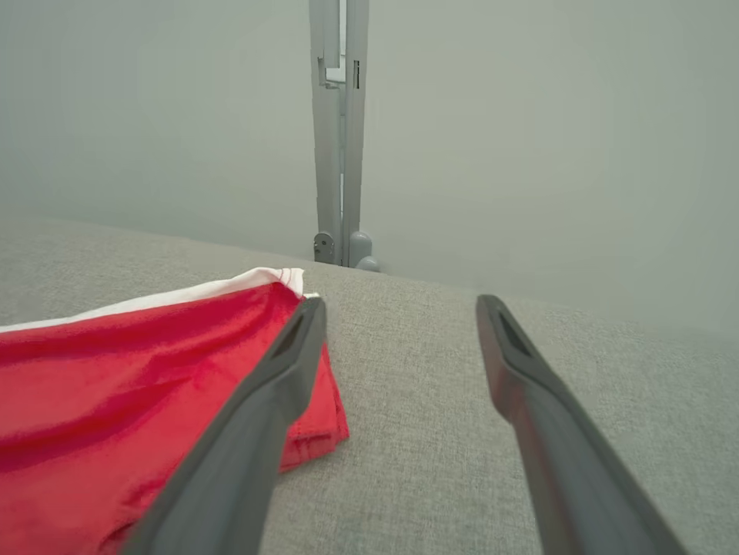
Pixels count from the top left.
Measured from the camera, the point at (732,85) sits behind the point at (102,315) by 15.7 centimetres.
Seen from the camera, the point at (408,329) lies at a depth of 26.9 centimetres.
The 3D distance between the point at (732,85) and the point at (682,482) comes to 47.2 centimetres.
In this image, the depth of the point at (128,179) is roughly 65.1 centimetres.
